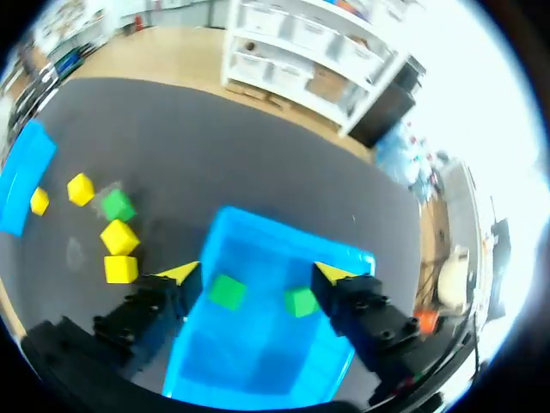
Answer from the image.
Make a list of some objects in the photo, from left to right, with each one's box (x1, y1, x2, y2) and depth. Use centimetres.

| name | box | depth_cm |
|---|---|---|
| yellow cube | [101, 219, 140, 256] | 15.0 |
| green cube | [101, 189, 136, 222] | 16.1 |
| yellow cube | [104, 256, 138, 284] | 13.7 |
| green cube | [209, 274, 247, 311] | 16.1 |
| cardboard box | [226, 82, 245, 94] | 127.9 |
| white storage bin | [234, 52, 270, 80] | 108.4 |
| cardboard box | [242, 87, 268, 101] | 128.0 |
| cardboard box | [268, 95, 292, 111] | 130.0 |
| white storage bin | [272, 54, 314, 90] | 104.2 |
| green cube | [284, 287, 320, 317] | 17.3 |
| cardboard box | [307, 64, 348, 103] | 114.5 |

